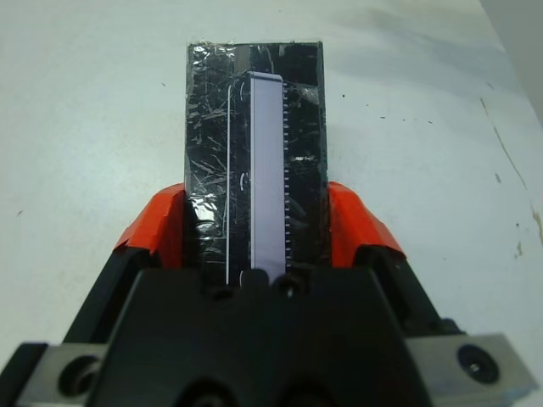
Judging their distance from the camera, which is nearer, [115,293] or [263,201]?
[115,293]

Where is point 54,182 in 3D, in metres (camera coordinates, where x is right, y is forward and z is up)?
(-0.116, 0.147, 0.018)

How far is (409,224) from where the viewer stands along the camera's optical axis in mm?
152

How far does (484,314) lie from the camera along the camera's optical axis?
0.446 ft

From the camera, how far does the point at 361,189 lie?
15.8 cm

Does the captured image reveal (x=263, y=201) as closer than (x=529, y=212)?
Yes

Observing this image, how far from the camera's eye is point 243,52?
0.119 m

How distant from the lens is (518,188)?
0.570 feet

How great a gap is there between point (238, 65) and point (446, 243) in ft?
0.499

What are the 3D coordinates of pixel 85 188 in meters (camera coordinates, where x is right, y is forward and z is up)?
(-0.098, 0.147, 0.014)

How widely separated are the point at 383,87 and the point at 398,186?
0.088 m

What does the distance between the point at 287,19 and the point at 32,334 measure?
0.280 metres

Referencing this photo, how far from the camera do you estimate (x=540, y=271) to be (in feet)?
0.492

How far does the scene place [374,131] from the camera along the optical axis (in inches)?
6.97

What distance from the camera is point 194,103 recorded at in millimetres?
117

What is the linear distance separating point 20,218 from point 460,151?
281 mm

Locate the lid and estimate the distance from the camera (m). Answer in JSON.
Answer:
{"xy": [255, 144], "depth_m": 0.112}

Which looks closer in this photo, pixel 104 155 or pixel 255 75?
pixel 255 75
